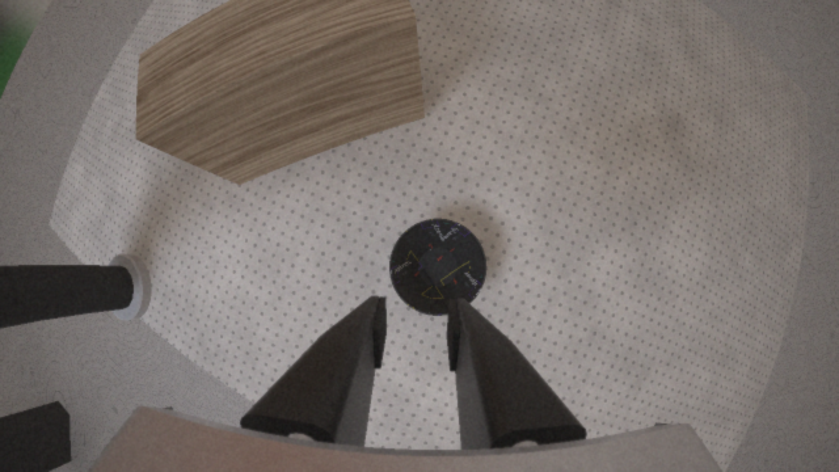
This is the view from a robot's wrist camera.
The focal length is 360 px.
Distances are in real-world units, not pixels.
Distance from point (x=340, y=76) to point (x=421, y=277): 20.2 centimeters
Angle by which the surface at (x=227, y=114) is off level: 90°
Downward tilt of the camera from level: 84°
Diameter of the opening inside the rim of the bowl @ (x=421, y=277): 8.2 centimeters
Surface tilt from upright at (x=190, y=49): 90°
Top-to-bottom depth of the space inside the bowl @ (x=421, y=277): 4.3 centimeters
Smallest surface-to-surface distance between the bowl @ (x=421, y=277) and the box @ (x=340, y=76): 11.2 centimeters
